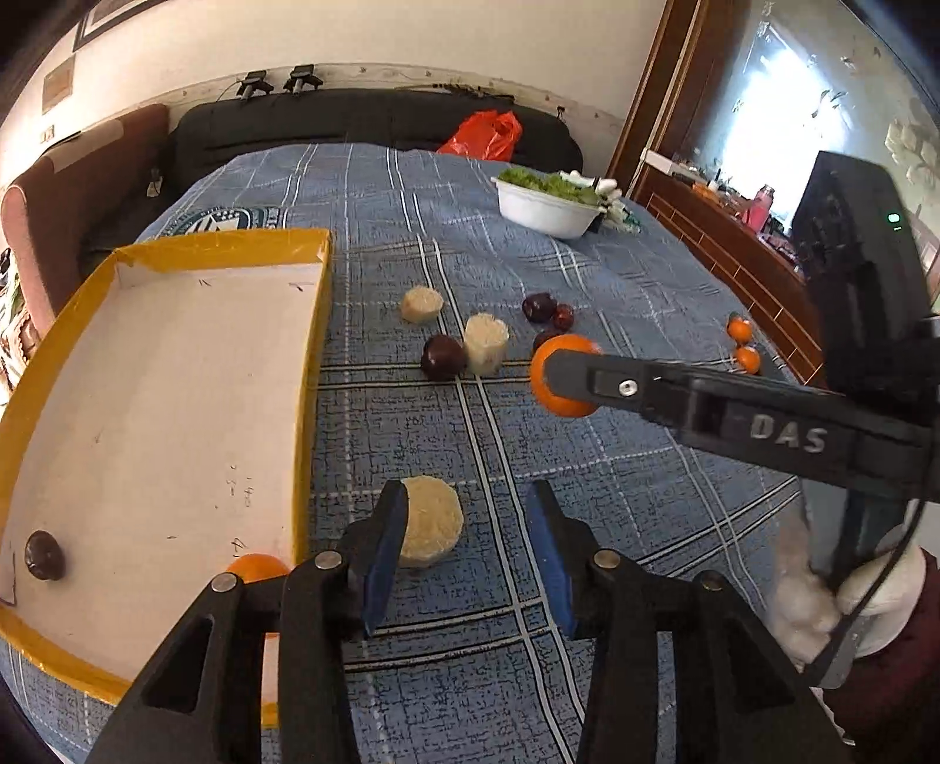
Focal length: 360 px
Let's figure out how wide the tan round chunk @ (422,303) is. 30 mm
Could you estimate how far the orange @ (749,359) is from the camera? 331 mm
The tan round chunk @ (422,303) and the yellow tray: which of them is farther from the lens? the tan round chunk
